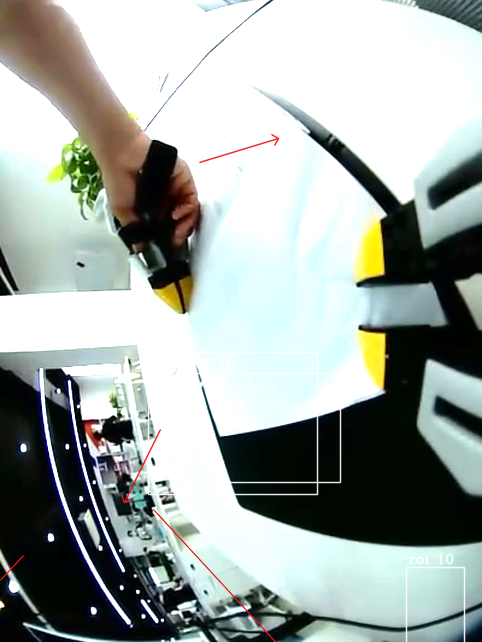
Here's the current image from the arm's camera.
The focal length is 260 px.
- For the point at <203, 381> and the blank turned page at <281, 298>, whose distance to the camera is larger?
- the point at <203, 381>
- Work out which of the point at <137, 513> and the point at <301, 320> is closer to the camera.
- the point at <301, 320>
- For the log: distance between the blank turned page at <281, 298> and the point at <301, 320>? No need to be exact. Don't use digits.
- one inch
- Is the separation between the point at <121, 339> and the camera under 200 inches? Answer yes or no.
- yes
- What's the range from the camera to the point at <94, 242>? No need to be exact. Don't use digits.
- one hundred eight inches
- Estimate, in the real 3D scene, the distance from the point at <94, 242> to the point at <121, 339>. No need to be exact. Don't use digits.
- fifty-one inches
